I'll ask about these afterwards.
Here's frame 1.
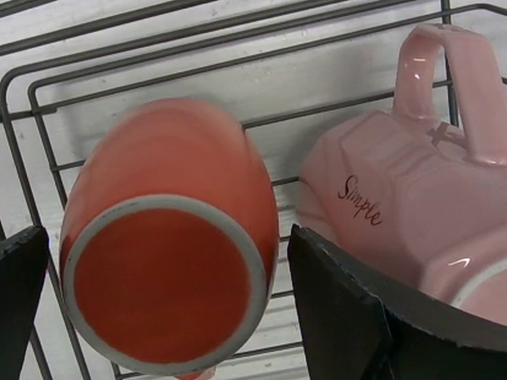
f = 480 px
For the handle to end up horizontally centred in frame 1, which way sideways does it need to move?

left

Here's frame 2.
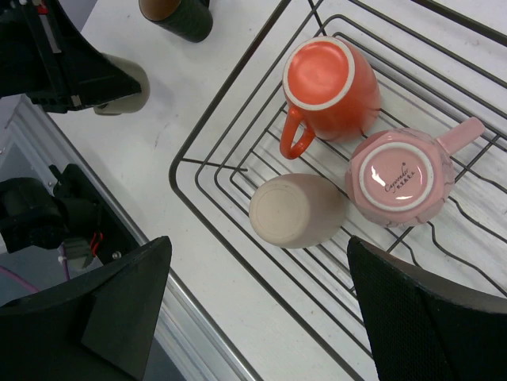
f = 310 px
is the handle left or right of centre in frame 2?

right

